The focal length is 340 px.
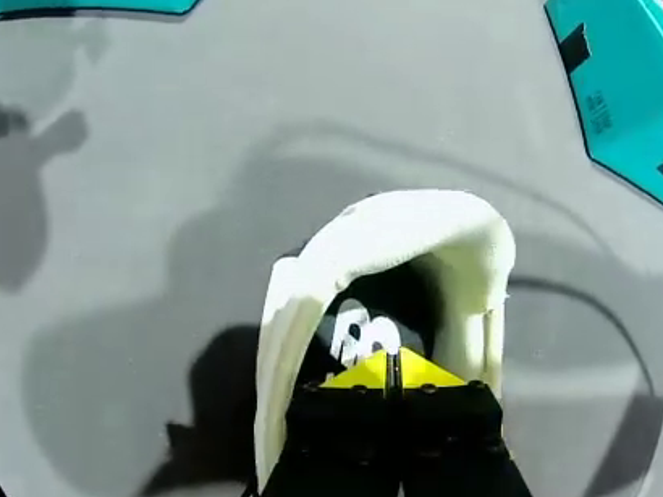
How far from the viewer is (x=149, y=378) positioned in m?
0.158

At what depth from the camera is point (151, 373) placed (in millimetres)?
159

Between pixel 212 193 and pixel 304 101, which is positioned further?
pixel 304 101

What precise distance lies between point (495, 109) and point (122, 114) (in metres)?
0.292

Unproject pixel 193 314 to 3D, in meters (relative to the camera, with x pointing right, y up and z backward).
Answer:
(-0.075, -0.035, -0.172)

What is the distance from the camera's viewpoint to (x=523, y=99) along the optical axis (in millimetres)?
264

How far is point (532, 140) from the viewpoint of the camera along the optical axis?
252mm

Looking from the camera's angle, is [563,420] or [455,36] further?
[455,36]

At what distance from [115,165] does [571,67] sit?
0.457 metres

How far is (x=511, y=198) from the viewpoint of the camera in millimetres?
230

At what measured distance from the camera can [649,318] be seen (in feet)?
0.766

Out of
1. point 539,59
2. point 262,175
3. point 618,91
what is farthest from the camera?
point 539,59

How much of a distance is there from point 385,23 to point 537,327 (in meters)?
0.280

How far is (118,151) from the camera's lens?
183 mm

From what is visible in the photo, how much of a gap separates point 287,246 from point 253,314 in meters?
0.042

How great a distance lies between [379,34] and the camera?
0.810 ft

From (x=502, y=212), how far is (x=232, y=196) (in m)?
0.182

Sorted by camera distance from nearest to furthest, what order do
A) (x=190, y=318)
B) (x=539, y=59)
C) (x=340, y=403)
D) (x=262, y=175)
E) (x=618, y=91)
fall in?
(x=340, y=403)
(x=190, y=318)
(x=262, y=175)
(x=618, y=91)
(x=539, y=59)

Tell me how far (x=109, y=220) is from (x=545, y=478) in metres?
0.341

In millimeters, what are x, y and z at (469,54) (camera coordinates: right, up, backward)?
(123, 182, -265)

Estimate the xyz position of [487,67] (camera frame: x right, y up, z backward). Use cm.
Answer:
(14.1, 17.1, -26.5)

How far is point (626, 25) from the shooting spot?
0.640ft

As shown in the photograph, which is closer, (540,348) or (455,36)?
(540,348)
